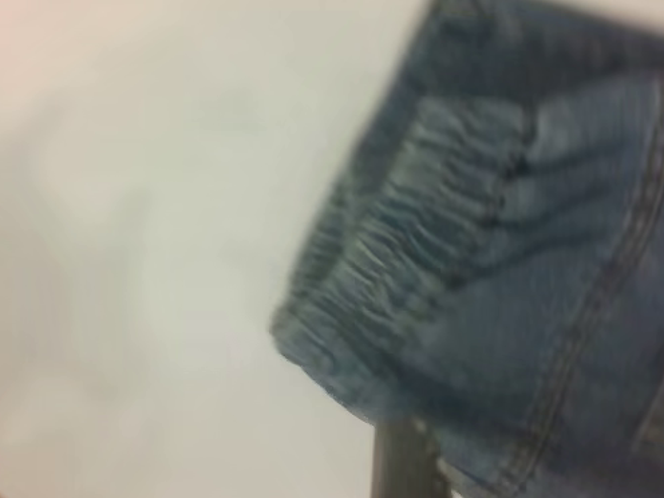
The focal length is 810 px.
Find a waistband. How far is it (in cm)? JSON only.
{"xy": [417, 261], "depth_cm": 37.3}
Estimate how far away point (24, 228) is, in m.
0.43
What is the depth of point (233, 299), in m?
0.41
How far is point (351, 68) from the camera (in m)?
0.39
